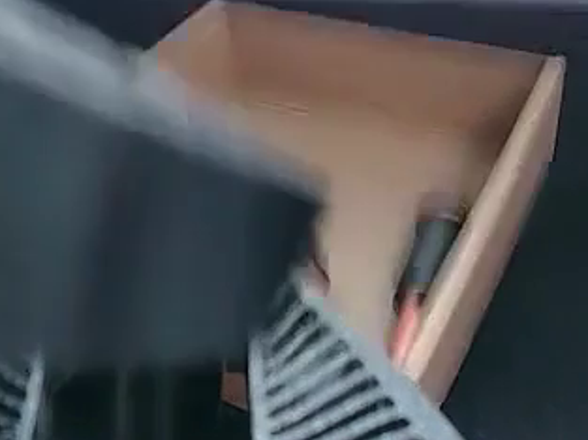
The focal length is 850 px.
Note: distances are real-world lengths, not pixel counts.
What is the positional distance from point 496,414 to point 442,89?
128mm

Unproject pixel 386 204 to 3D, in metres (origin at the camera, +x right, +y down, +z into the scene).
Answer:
(0.035, -0.007, 0.341)

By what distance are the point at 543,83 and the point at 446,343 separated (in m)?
0.117

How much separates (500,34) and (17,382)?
0.383 m

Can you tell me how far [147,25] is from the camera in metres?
0.464

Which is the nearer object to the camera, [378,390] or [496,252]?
[378,390]

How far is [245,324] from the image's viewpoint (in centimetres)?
11.0

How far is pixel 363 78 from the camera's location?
35.5 cm

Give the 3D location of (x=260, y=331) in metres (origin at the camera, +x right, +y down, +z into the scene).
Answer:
(-0.004, 0.014, 0.111)

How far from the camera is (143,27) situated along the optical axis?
463 millimetres

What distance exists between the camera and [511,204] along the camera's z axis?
30.1 centimetres

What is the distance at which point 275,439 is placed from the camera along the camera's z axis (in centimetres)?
9.5

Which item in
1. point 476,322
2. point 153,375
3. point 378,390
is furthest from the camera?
point 476,322

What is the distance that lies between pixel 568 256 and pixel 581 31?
161 mm

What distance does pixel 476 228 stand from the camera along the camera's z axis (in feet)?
0.901

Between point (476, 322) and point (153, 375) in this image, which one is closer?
point (153, 375)

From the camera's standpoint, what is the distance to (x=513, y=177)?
0.295m

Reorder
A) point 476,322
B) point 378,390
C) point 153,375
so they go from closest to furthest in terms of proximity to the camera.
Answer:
point 378,390 → point 153,375 → point 476,322

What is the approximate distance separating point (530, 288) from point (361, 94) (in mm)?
103

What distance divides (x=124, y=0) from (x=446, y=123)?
230 mm

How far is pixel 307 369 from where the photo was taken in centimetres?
10.4

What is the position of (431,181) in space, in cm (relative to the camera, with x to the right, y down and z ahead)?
(5.4, -1.6, 34.9)
